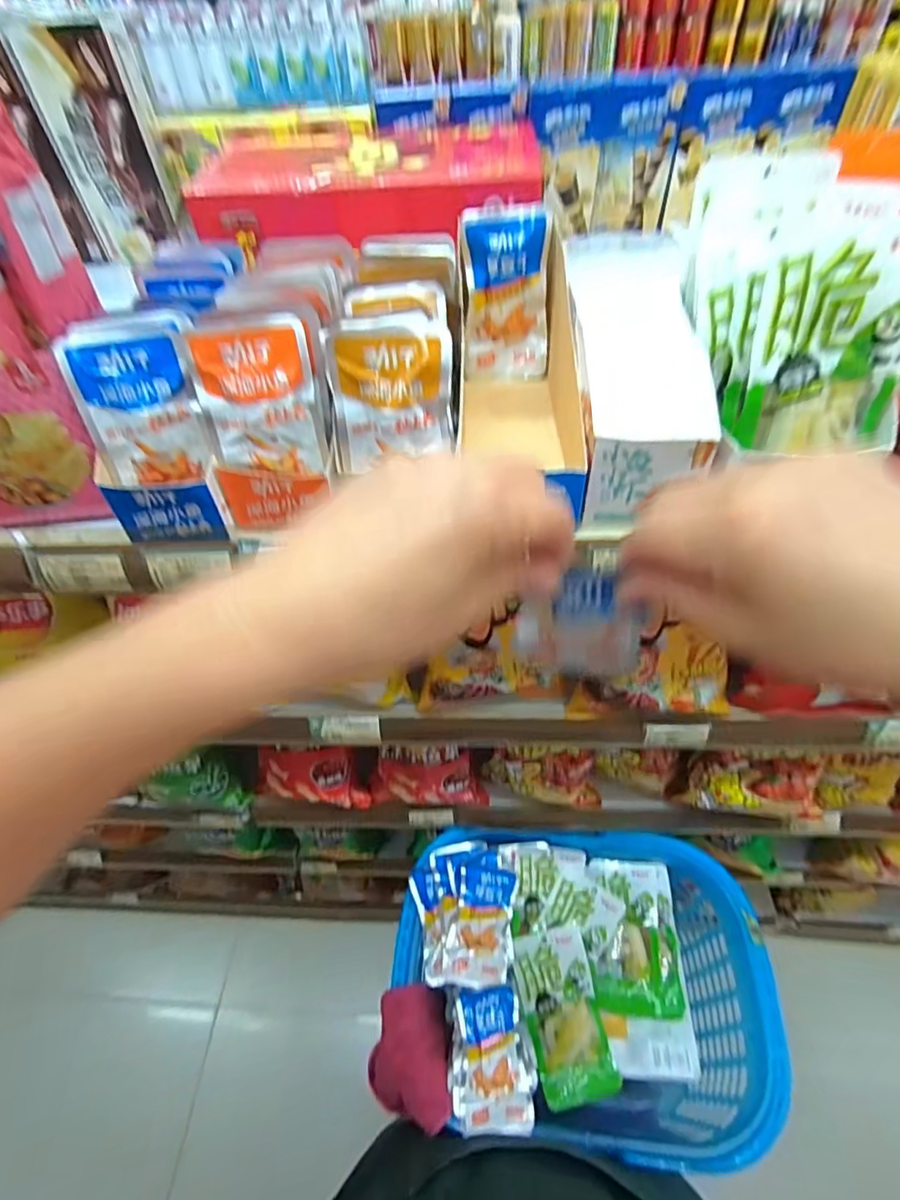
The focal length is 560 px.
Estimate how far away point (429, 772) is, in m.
0.674
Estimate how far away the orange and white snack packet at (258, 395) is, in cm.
34.2
